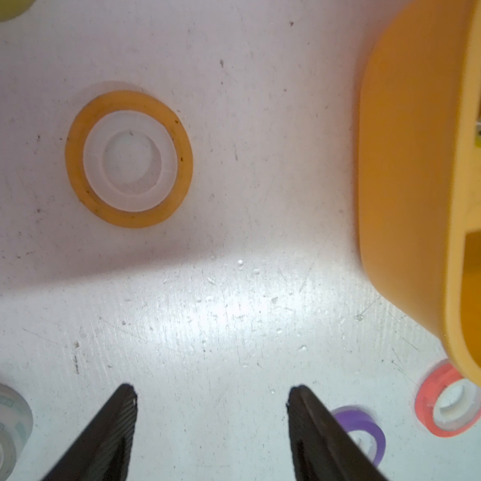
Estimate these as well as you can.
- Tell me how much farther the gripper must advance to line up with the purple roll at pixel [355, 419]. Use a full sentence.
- Depth-wise, along the approach, the purple roll at pixel [355, 419] lies in front of the fingers by 5.1 cm.
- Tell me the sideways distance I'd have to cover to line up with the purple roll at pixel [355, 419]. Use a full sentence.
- The sideways correction needed to align the end effector with the purple roll at pixel [355, 419] is 9.4 cm right.
